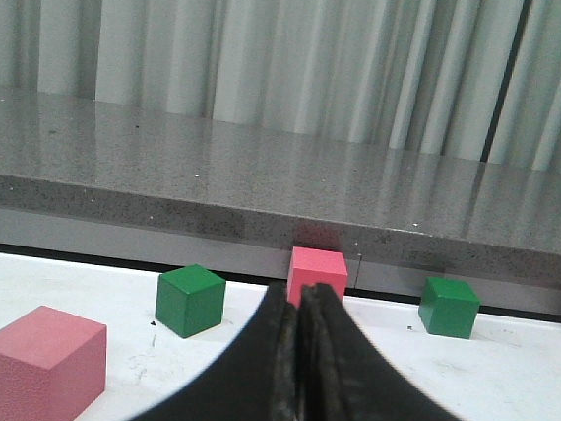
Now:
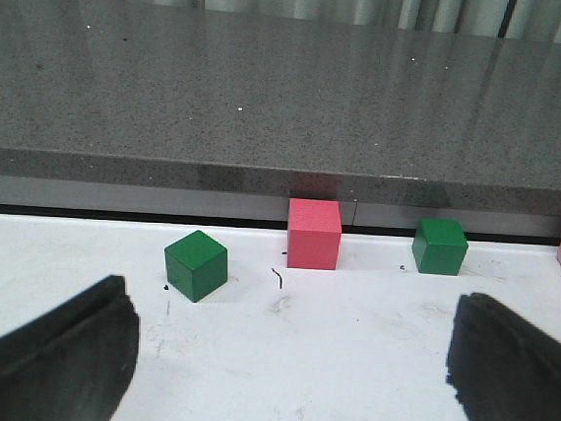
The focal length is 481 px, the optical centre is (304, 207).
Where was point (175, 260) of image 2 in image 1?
[169, 286]
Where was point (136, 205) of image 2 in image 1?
[129, 250]
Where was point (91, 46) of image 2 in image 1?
[104, 126]
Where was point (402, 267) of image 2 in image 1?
[409, 327]
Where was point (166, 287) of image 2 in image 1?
[153, 323]
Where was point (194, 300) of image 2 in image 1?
[183, 336]
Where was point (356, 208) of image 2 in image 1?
[359, 268]
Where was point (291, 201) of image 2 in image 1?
[294, 249]
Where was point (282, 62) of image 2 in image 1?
[285, 154]
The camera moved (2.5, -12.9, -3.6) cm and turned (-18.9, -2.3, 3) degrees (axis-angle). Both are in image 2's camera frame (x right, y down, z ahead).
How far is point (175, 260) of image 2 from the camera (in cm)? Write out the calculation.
Match in image 1: (169, 286)
Lens distortion: small
Corrected for the turn = (169, 286) rotated by (18.9, 2.3, -3) degrees = (190, 132)
Shift in y = 132 - 260 = -128 px
Pixels from centre = 132 - 207 = -75 px
Depth = (focal length * move down - pixels from centre * move ahead) / shift = (481 * (-12.9) - (-75) * (-3.6)) / (-128) = (-6204.9 - 270) / (-128) = -6474.9 / (-128) = 50.6 cm
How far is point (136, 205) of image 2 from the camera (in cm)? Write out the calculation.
Match in image 1: (129, 250)
Lens distortion: small
Corrected for the turn = (129, 250) rotated by (18.9, 2.3, -3) degrees = (145, 98)
Shift in y = 98 - 205 = -107 px
Pixels from centre = 98 - 207 = -109 px
Depth = (focal length * move down - pixels from centre * move ahead) / shift = (481 * (-12.9) - (-109) * (-3.6)) / (-107) = (-6204.9 - 392.4) / (-107) = -6597.3 / (-107) = 61.7 cm
